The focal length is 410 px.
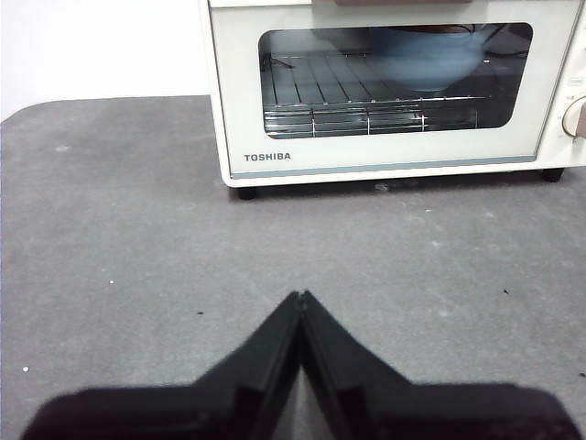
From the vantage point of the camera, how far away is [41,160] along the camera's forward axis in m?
0.47

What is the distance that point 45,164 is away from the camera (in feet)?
1.54

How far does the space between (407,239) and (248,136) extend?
16.0 centimetres

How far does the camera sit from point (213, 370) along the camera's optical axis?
0.278 ft

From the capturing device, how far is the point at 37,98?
0.66 metres

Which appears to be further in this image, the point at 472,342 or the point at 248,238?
the point at 248,238

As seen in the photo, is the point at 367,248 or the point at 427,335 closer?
the point at 427,335

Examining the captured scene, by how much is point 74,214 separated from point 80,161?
0.12 m

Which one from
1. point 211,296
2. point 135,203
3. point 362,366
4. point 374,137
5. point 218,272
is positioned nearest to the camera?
point 362,366

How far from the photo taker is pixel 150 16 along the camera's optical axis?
2.028 ft

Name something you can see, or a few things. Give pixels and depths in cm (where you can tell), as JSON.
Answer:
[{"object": "blue bowl", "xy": [426, 57], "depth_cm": 32.9}, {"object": "oven", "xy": [385, 92]}]

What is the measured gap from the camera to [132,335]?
0.27 meters

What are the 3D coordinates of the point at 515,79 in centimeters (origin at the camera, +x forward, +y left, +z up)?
(34.4, -17.7, 11.6)

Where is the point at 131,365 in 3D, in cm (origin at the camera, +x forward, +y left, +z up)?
(24.5, 9.9, -8.5)

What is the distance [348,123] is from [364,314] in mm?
166

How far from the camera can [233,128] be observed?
349 mm

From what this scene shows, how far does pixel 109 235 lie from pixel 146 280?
0.08 meters

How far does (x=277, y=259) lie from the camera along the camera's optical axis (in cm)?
32.6
